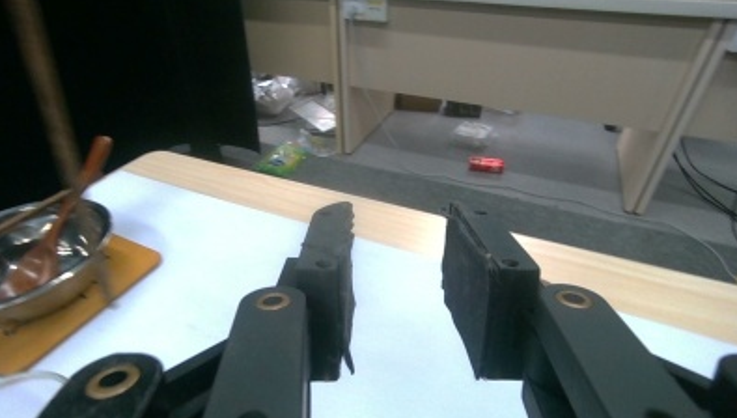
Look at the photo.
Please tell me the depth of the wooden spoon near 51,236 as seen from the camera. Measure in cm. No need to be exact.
Its depth is about 34 centimetres.
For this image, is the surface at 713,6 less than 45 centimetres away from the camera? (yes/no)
No
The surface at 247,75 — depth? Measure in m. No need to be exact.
1.41 metres or so.
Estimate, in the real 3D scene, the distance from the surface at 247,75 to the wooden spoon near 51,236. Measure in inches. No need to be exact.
Roughly 47 inches.
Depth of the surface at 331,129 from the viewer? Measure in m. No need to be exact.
The surface at 331,129 sits about 1.99 metres away.
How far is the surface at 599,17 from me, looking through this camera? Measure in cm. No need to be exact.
123 centimetres, roughly.
